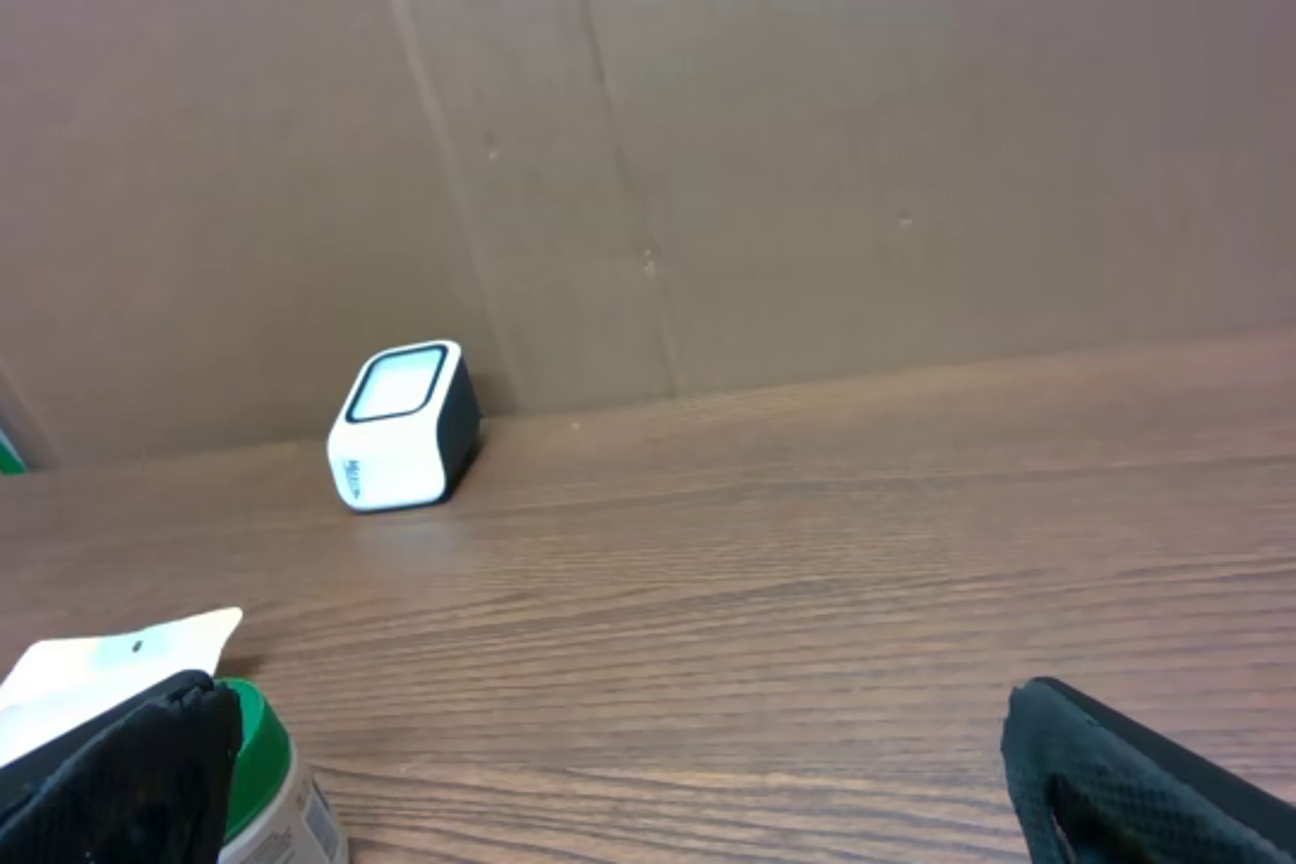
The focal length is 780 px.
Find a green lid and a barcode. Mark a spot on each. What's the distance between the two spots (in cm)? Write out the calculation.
Green lid: at (262, 766), depth ~ 26.3 cm
Barcode: at (320, 824), depth ~ 28.9 cm
Gap across the image ~ 3.4 cm
Depth gap = 28.9 - 26.3 = 2.6 cm
Distance = sqrt(gap across the image**2 + depth gap**2) = sqrt(3.4**2 + 2.6**2) = 4.3 cm
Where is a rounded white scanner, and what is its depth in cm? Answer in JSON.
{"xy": [406, 428], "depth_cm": 56.5}
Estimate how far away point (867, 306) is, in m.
0.591
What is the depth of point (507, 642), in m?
0.416
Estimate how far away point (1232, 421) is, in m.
0.442
